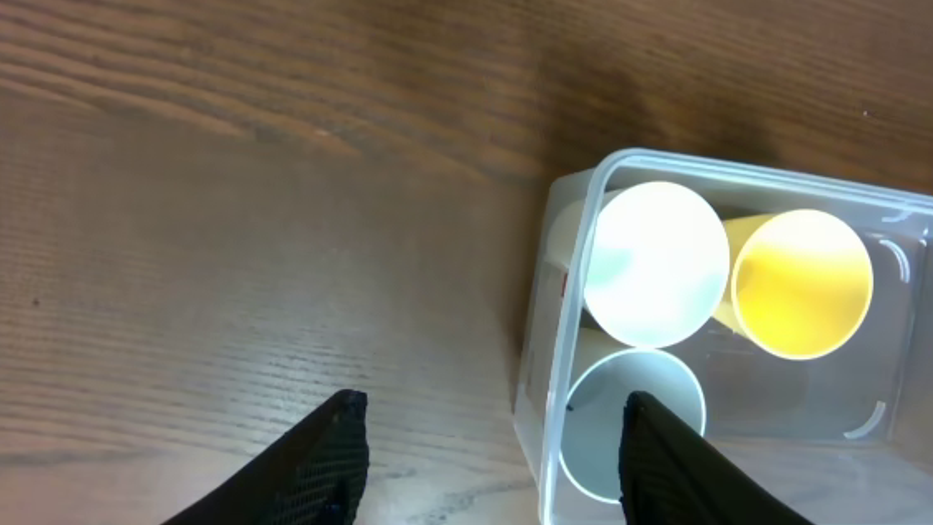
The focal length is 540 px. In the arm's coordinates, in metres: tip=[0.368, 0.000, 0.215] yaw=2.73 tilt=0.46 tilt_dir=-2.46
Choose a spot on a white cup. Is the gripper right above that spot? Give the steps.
White cup: pixel (655, 279)
Where the gripper would land: (400, 265)
Gap right in the image ≈ 0.118 m
Gap up in the image ≈ 0.001 m
Image right, in the arm's axes = (cos(yaw), sin(yaw)) = (cos(2.73), sin(2.73)) = (-0.916, 0.400)
Image up, in the arm's axes = (-sin(yaw), cos(yaw)) = (-0.400, -0.916)
Move = gap right · image right + gap up · image up = 0.118 · (-0.916, 0.400) + 0.001 · (-0.400, -0.916) = (-0.108, 0.046) m
Goal = tip + move = (0.368, 0.000) + (-0.108, 0.046) = (0.260, 0.046) m
Distance to move = √((-0.108)² + 0.046²) = 0.117 m
Lined up (within 0.02 m)? 0.117 ≥ 0.02, so no
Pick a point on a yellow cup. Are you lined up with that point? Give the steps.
Yellow cup: pixel (796, 302)
Where the gripper would land: (400, 265)
Gap right in the image ≈ 0.213 m
Gap up in the image ≈ -0.015 m
Image right, in the arm's axes = (cos(yaw), sin(yaw)) = (cos(2.73), sin(2.73)) = (-0.916, 0.400)
Image up, in the arm's axes = (-sin(yaw), cos(yaw)) = (-0.400, -0.916)
Move = gap right · image right + gap up · image up = 0.213 · (-0.916, 0.400) + (-0.015) · (-0.400, -0.916) = (-0.189, 0.099) m
Goal = tip + move = (0.368, 0.000) + (-0.189, 0.099) = (0.179, 0.099) m
Distance to move = √((-0.189)² + 0.099²) = 0.213 m
Lined up (within 0.02 m)? 0.213 ≥ 0.02, so no
